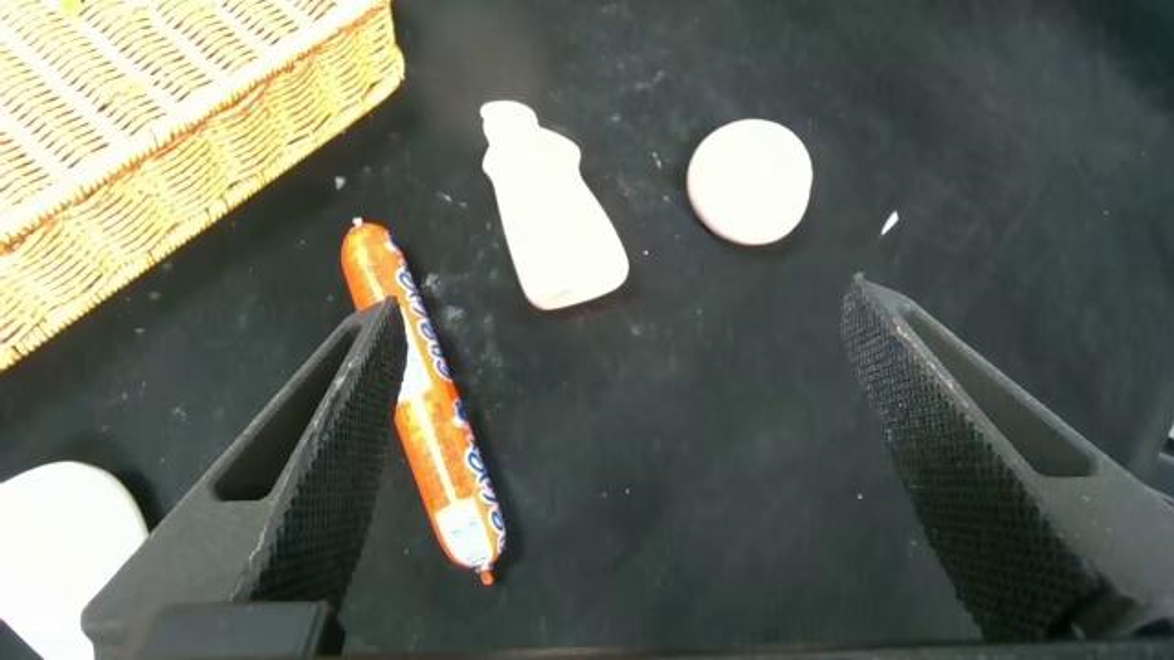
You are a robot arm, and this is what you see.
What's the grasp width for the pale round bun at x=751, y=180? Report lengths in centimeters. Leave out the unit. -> 6.6
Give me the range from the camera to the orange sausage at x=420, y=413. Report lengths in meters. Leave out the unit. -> 0.253
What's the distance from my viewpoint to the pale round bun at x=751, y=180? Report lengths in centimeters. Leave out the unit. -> 31.7
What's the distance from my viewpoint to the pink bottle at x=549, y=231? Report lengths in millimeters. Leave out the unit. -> 292
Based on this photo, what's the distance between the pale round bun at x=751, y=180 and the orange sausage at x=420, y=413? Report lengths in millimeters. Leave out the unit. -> 207
